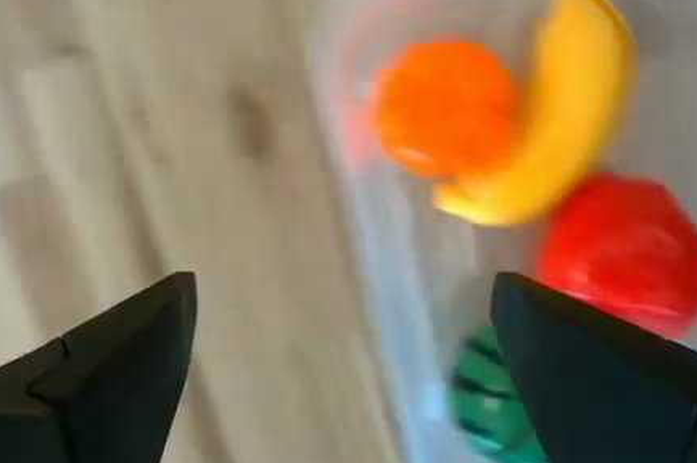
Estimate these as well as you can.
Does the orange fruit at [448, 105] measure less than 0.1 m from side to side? Yes.
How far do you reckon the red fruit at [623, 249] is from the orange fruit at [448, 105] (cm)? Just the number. 7.8
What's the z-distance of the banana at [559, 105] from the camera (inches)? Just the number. 7.0
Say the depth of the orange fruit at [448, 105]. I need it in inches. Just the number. 7.4
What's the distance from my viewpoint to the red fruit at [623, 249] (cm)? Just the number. 17.8
